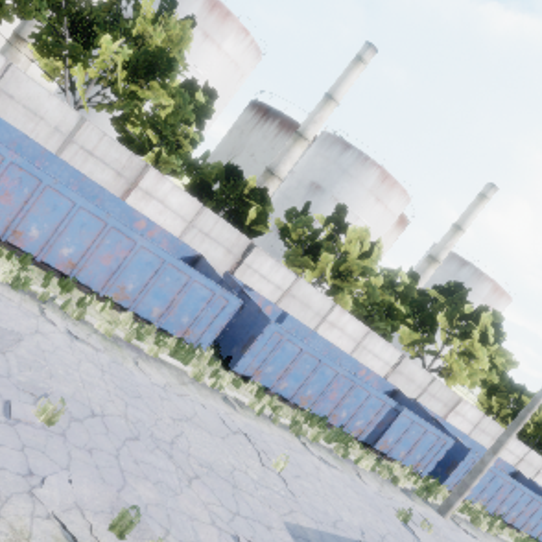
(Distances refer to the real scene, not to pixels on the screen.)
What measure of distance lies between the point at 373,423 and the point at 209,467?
12.4 metres

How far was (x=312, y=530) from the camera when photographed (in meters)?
12.8

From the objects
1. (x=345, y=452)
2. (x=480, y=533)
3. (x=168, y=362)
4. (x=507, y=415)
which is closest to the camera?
(x=168, y=362)

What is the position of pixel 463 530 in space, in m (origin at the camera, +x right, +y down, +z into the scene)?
(7.47, 10.09, 22.68)

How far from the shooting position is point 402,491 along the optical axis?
71.0ft

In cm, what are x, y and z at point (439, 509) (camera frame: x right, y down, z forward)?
(646, 918, 2240)

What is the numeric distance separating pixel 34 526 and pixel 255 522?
517 cm

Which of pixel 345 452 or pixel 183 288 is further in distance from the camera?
pixel 345 452

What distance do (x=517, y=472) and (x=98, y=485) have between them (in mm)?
33901

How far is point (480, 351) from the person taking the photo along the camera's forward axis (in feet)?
124

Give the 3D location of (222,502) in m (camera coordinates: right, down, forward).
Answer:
(-0.92, 4.39, 11.04)

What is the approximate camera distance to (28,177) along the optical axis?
14.8 m

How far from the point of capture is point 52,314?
44.1 ft

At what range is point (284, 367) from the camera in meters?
20.3

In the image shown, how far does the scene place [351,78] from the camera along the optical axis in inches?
2349

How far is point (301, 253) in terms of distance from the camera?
32.7 meters

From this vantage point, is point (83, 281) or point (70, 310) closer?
point (70, 310)

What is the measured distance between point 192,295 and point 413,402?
1481 centimetres

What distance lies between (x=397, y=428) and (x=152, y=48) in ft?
60.7

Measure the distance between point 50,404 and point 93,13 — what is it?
22.1 m

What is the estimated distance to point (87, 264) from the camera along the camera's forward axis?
53.1 feet

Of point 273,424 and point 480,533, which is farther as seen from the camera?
point 480,533

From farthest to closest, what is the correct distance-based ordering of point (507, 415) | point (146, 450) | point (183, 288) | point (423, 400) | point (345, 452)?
point (507, 415) → point (423, 400) → point (345, 452) → point (183, 288) → point (146, 450)
